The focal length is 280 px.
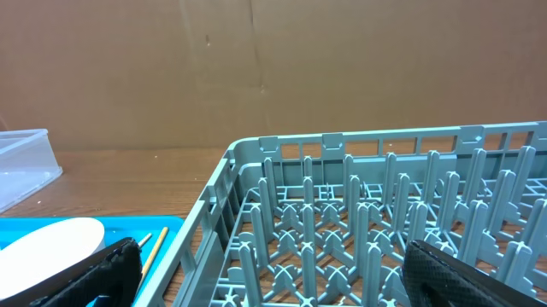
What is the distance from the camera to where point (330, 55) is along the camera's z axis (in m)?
0.541

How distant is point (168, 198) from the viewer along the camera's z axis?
489 mm

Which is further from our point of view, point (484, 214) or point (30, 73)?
point (30, 73)

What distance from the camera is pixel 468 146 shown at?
1.255 feet

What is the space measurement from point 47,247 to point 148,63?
42.4cm

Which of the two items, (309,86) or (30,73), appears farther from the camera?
(30,73)

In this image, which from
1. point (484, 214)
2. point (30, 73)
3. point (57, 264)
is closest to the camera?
point (484, 214)

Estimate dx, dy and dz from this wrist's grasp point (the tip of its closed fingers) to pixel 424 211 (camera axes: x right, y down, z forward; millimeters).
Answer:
(141, 19, 158)

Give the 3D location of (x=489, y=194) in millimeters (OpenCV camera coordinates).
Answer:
(295, 58, 370)

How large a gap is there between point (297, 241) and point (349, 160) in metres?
0.122

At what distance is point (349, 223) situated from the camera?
1.112 ft

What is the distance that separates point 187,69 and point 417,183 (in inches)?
19.68

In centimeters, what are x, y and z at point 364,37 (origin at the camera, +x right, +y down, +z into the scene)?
(17.5, -21.6, 51.7)

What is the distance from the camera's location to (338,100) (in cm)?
57.7

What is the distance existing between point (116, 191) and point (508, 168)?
2.142 ft

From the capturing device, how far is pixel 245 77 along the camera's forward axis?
59.0cm

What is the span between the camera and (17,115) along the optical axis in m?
0.750

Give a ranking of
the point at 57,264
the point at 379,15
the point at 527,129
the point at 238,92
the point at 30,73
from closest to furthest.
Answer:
the point at 57,264, the point at 527,129, the point at 379,15, the point at 238,92, the point at 30,73

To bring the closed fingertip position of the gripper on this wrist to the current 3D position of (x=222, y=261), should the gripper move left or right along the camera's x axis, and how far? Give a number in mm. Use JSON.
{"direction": "left", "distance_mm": 55}

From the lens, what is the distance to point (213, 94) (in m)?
0.620

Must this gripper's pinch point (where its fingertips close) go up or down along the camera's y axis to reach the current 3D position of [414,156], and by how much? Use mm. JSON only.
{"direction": "up", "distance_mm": 29}

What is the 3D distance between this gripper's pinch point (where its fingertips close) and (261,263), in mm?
230

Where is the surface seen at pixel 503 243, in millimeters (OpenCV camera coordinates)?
(261, 103, 308)

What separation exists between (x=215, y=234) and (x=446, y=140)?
51.0 cm

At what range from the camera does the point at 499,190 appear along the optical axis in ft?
0.992

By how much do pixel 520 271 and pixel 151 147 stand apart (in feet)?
2.363

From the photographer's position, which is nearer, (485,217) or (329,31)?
(485,217)
